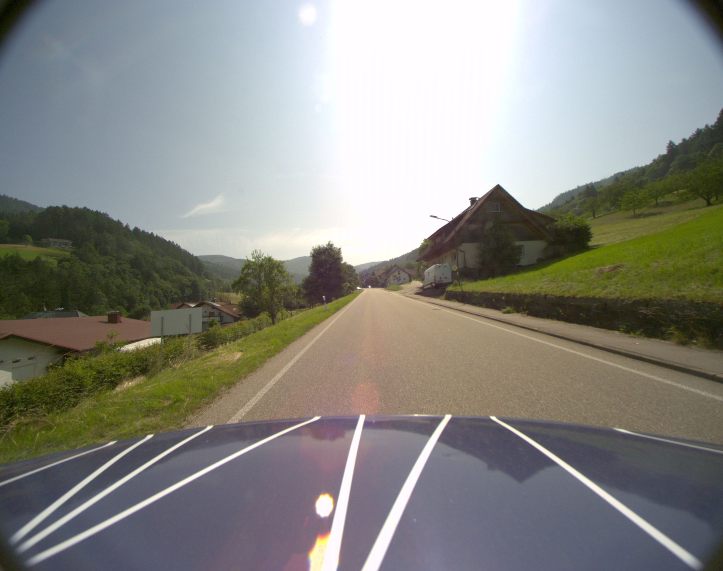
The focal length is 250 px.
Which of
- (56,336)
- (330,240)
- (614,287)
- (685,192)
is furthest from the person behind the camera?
(685,192)

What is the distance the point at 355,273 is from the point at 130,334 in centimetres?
4181

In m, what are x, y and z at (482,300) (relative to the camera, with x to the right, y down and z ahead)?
(6.97, 0.69, 14.78)

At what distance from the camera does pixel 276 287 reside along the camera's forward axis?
92.1 ft

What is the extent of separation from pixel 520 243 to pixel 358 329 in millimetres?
29515

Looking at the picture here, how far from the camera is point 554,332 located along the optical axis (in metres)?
7.67

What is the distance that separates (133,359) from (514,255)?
32421 millimetres

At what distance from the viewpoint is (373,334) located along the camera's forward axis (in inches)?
356

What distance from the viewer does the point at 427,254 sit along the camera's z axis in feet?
122

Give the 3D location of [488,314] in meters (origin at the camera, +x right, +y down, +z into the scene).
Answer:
(6.25, 1.29, 12.59)

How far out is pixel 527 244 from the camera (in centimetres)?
3113

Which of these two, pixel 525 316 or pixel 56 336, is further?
pixel 56 336

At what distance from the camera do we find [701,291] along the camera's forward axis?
5.42 m

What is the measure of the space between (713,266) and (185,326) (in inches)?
522

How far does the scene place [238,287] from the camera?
2518 centimetres

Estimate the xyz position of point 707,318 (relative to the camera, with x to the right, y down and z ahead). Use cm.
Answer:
(669, 59, 494)

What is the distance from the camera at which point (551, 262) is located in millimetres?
28478

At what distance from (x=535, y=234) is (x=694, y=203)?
2562 inches

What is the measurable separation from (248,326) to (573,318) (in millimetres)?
31493

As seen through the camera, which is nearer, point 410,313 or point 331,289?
point 410,313

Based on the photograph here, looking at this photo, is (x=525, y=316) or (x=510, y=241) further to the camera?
(x=510, y=241)

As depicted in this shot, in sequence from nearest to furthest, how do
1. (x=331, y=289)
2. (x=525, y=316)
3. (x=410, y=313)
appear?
(x=525, y=316) < (x=410, y=313) < (x=331, y=289)

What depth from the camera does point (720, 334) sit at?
474 centimetres
